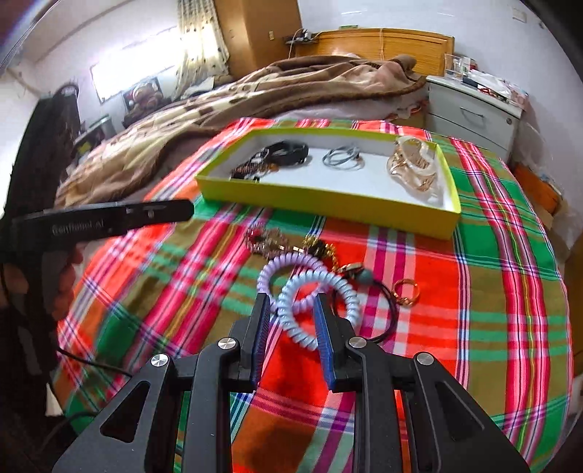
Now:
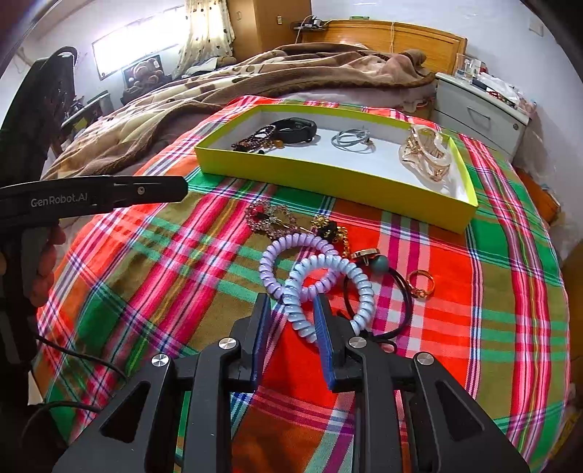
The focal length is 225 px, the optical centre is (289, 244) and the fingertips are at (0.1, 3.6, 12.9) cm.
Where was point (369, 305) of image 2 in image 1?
[355, 313]
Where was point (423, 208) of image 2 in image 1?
[408, 220]
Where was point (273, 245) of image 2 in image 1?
[269, 265]
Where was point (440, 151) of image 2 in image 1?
[426, 161]
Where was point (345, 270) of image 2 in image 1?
[332, 284]
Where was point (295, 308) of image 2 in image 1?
[289, 317]
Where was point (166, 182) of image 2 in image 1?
[173, 205]
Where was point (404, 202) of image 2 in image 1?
[389, 216]
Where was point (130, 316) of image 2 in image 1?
[145, 332]
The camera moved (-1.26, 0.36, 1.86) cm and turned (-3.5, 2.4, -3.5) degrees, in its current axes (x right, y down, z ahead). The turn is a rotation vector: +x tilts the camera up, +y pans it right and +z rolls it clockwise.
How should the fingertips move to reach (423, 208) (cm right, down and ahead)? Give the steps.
In image 1: (408, 220)
Lens distortion: too large to triangulate
Depth by eye ≈ 15.6 cm
Right of the camera ≈ 10.8 cm
Down from the camera ≈ -2.9 cm
Offset = (right, down, depth) − fingertips = (10.8, -2.9, 15.6) − (0.1, 3.6, 12.9) = (10.7, -6.5, 2.7) cm
Between the fingers? no
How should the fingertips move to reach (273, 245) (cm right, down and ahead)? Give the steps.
In image 1: (269, 265)
Lens distortion: small
Corrected for the turn = (269, 265) rotated by (3.5, -2.4, 3.5) degrees = (259, 250)
Disparity in x = 259 − 273 = -14 px
Pixels from centre = 259 − 289 = -30 px
Depth = (focal length × move right − pixels from centre × move ahead) / disparity = (225 × (-1.26) − (-30) × 1.86) / (-14) = (-283.5 − (-55.8)) / (-14) = -227.7 / (-14) = 16.3 cm
Right of the camera = (x − centre x) × depth / focal length = (273 − 289) × 16.3 / 225 = -1.2 cm
Down from the camera = (y − centre y) × depth / focal length = (245 − 244) × 16.3 / 225 = 0.1 cm
Offset = (right, down, depth) − fingertips = (-1.2, 0.1, 16.3) − (0.1, 3.6, 12.9) = (-1.3, -3.5, 3.4) cm
Between the fingers? no
